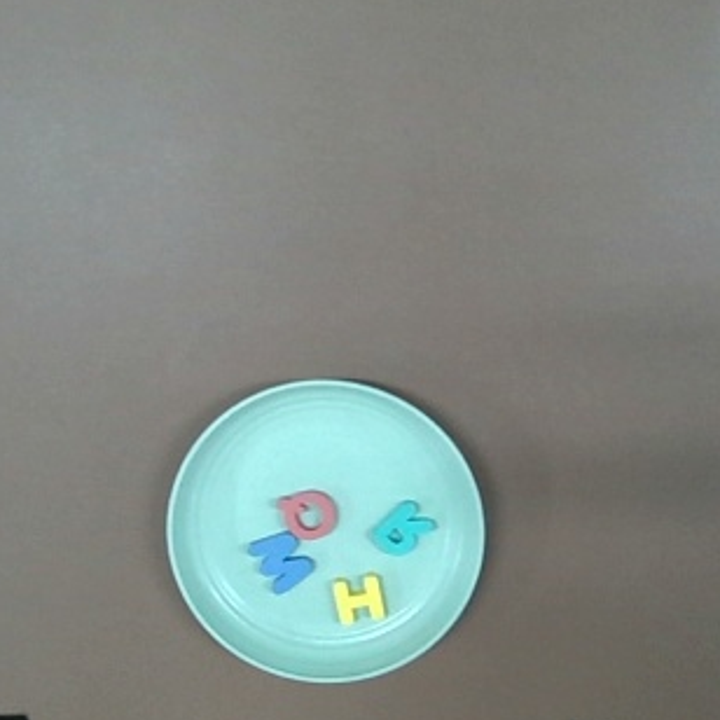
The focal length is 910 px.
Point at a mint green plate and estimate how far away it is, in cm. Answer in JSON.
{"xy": [347, 440], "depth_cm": 57.9}
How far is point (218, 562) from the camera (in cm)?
59.4
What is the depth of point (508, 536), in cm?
59.6
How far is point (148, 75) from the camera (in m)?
0.540
